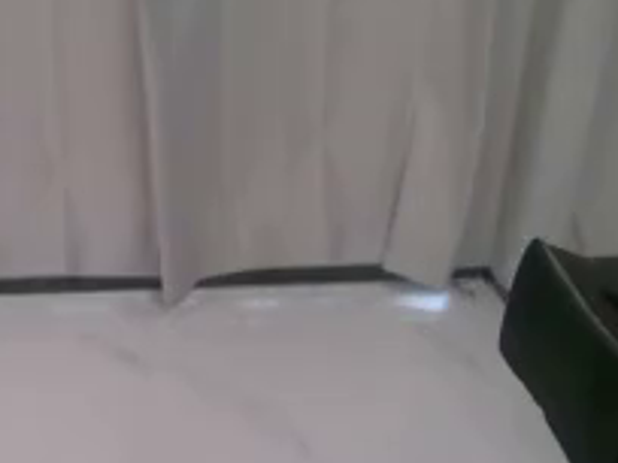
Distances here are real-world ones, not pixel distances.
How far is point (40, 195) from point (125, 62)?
25.0 cm

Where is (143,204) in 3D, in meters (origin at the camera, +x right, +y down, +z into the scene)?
(-0.257, -0.043, 1.532)

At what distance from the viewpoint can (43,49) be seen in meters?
1.423

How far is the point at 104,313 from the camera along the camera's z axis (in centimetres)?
149.8

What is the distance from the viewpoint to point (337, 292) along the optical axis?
162.0cm

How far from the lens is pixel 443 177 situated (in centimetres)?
159.4

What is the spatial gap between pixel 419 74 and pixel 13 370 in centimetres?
74.4

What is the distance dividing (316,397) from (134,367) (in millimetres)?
254

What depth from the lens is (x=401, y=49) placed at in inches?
61.14

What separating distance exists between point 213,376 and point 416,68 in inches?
21.91

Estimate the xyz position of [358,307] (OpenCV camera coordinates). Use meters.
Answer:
(0.070, 0.119, 1.590)

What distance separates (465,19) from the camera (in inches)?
60.09

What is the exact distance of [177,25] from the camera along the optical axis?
1.432 metres

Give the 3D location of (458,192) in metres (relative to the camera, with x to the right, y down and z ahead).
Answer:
(0.214, -0.056, 1.597)

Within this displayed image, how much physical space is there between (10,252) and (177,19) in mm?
449

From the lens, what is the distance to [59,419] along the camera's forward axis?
1255mm

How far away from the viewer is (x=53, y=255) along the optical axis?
1.544 m
